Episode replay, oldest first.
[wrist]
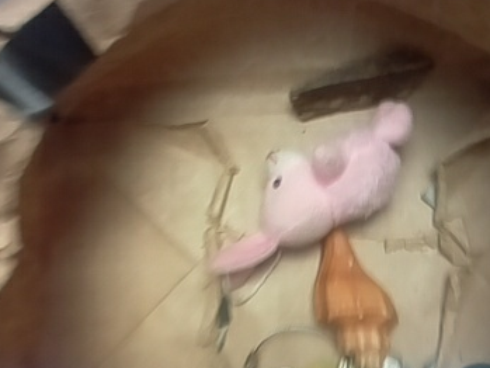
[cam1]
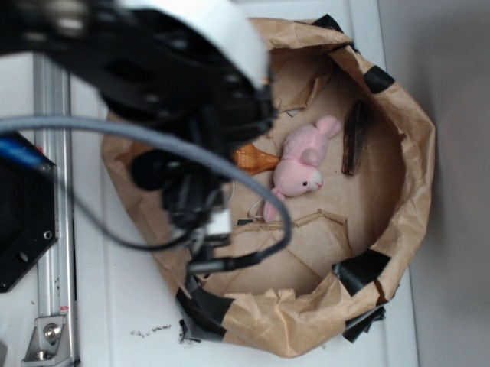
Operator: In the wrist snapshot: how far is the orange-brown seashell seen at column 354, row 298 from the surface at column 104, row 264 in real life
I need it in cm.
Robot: 12.3 centimeters
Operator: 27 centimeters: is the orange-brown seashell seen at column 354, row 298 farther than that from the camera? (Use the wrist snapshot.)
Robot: no
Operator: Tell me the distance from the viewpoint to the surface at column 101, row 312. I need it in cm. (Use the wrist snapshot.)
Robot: 22.2 centimeters
